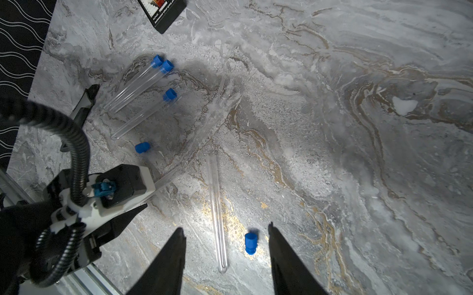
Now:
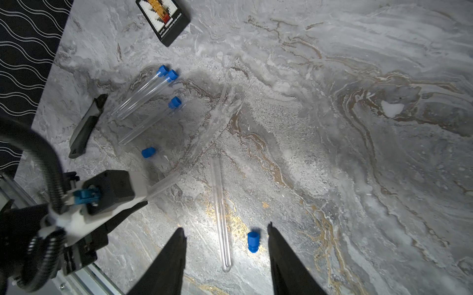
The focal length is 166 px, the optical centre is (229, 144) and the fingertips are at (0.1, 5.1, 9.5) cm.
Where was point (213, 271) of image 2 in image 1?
[209, 271]
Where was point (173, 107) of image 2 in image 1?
[168, 99]
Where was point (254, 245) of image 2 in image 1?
[251, 247]
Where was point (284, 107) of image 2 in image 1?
[286, 102]
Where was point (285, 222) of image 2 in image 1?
[285, 224]
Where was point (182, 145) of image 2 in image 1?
[177, 140]
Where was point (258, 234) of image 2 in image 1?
[256, 235]
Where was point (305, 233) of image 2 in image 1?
[305, 236]
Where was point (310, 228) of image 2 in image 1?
[310, 231]
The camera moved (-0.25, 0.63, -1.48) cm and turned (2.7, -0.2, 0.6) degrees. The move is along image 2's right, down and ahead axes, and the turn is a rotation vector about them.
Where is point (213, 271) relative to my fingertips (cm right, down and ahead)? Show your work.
Match in image 1: (209, 271)
Lens distortion: small
Without the rotation = (209, 271) rotated by (-2.7, 0.2, -0.6) degrees = (210, 284)
Disparity in y = 284 - 271 = 13 px
Pixels from centre = 284 - 144 = 140 px
Depth = (focal length * move down - pixels from centre * move ahead) / disparity = (166 * 0.63 - 140 * (-1.48)) / 13 = (104.58 - (-207.2)) / 13 = 311.78 / 13 = 24.0 cm
Right of the camera: about -2.3 cm
Down from the camera: about 17.2 cm
Offset = (right, down, depth) - fingertips = (-2.3, 17.2, 24.0) - (0.1, 5.1, 9.5) = (-2.4, 12.1, 14.5) cm
If I closed now, would that point be between the fingertips? no
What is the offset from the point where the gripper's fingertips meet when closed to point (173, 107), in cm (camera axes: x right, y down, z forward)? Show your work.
Match in image 1: (168, 99)
Lens distortion: small
Without the rotation = (168, 99) rotated by (-2.7, 0.2, -0.6) degrees = (169, 108)
Disparity in x = 169 - 173 = -4 px, too small to triangulate
Depth by eye: about 30.0 cm
Right of the camera: about -10.0 cm
Down from the camera: about -6.3 cm
Offset = (right, down, depth) - fingertips = (-10.0, -6.3, 30.0) - (0.1, 5.1, 9.5) = (-10.1, -11.4, 20.5) cm
If I closed now, would that point be between the fingertips? no
